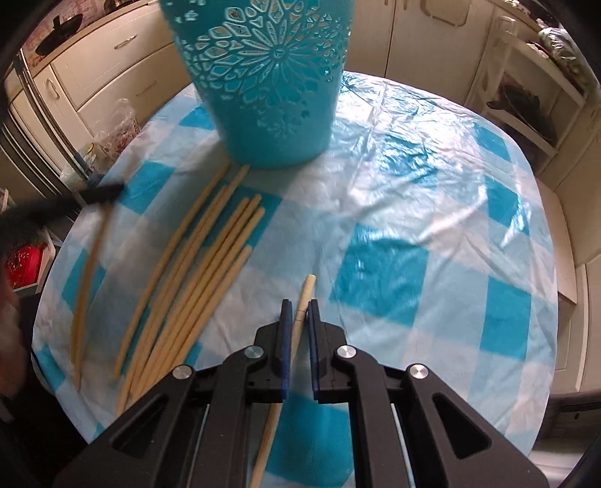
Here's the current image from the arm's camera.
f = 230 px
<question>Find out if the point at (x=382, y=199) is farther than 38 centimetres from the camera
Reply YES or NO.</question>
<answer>NO</answer>
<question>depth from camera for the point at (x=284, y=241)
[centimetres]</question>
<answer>15.0 centimetres</answer>
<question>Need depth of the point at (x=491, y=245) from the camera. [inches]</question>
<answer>5.5 inches</answer>
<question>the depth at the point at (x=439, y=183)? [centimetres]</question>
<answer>16.7 centimetres</answer>
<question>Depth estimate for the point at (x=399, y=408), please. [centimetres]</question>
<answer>6.3 centimetres</answer>
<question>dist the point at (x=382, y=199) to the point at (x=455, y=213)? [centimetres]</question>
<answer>6.5 centimetres</answer>
